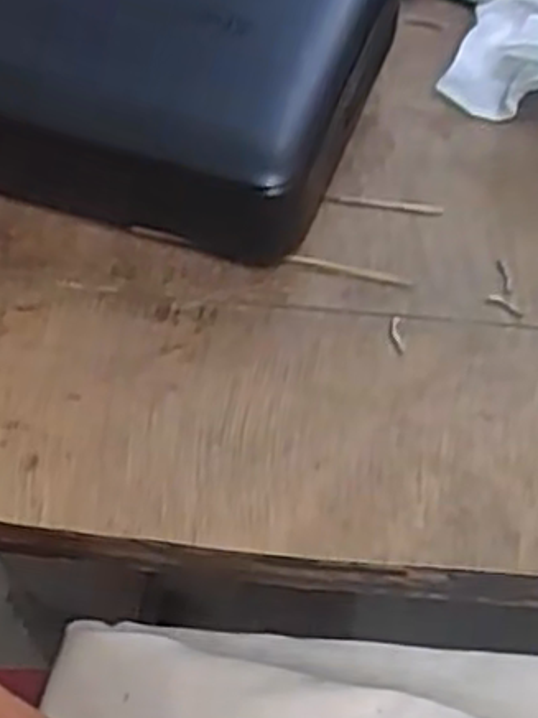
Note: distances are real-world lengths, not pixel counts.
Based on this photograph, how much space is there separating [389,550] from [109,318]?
0.250 feet

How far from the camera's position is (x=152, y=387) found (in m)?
0.213

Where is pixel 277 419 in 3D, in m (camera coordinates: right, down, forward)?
(0.002, 0.012, 0.210)

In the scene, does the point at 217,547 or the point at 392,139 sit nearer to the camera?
the point at 217,547

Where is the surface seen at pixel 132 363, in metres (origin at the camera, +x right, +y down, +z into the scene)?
(-0.027, 0.001, 0.217)

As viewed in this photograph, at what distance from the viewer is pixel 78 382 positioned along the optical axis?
0.214 m

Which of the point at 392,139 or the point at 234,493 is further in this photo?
the point at 392,139

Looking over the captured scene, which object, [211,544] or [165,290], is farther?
[165,290]

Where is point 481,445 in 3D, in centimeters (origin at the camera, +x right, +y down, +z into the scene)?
(4.0, 1.7, 20.5)

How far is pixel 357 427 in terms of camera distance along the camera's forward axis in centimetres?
20.7

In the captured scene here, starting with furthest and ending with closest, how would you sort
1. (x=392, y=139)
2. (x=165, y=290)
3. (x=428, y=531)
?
(x=392, y=139) → (x=165, y=290) → (x=428, y=531)

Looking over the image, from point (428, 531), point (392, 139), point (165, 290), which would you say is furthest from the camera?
point (392, 139)

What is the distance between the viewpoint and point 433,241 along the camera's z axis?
229 millimetres

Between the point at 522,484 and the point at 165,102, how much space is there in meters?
0.101

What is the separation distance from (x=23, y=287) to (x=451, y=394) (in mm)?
90

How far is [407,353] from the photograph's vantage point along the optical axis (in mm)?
216

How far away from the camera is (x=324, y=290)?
0.224 metres

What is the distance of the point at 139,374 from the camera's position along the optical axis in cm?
21.5

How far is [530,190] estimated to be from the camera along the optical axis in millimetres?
239

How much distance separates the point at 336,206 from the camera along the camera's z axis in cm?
23.6

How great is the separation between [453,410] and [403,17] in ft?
0.339

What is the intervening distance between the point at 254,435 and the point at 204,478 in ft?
0.043
